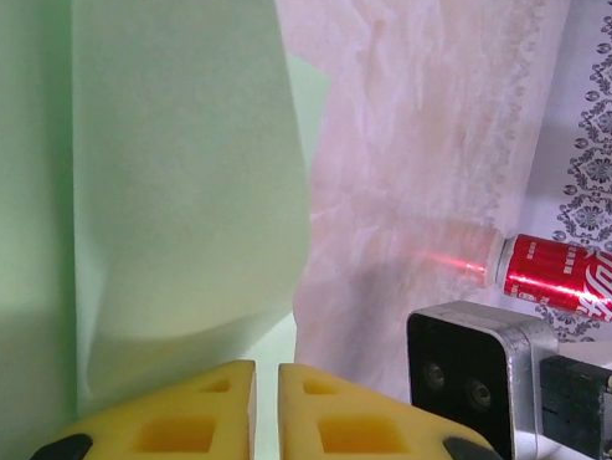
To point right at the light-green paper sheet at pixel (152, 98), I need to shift 0.02 m to the left and 0.06 m up.
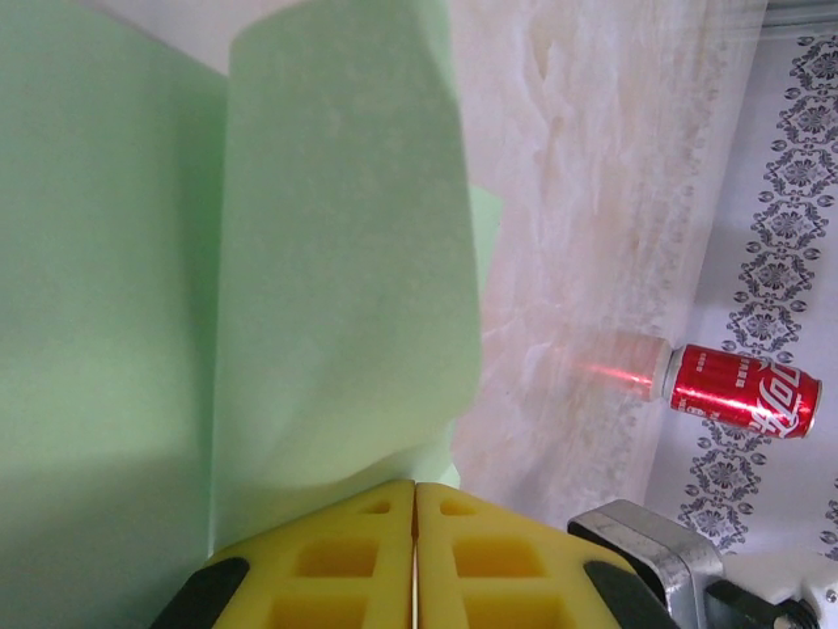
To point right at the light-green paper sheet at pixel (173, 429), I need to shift 0.03 m to the left and 0.03 m up.
